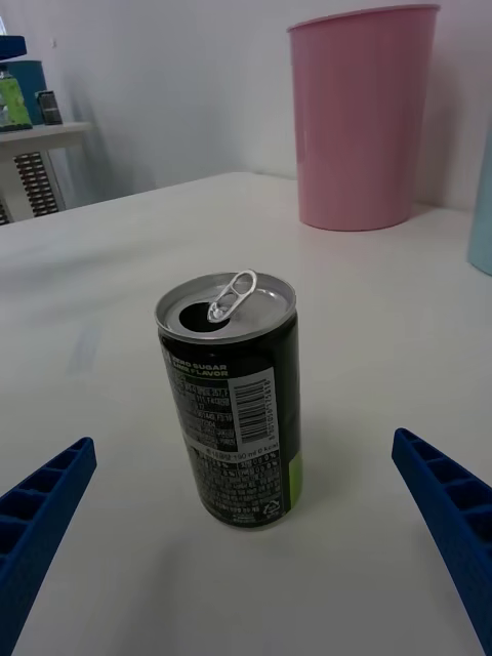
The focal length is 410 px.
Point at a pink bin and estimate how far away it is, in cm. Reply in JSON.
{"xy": [359, 98], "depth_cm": 42.8}
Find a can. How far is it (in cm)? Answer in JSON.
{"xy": [233, 363], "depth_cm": 13.1}
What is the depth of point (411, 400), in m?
0.239
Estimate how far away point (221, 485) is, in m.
0.165
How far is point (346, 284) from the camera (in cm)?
37.9
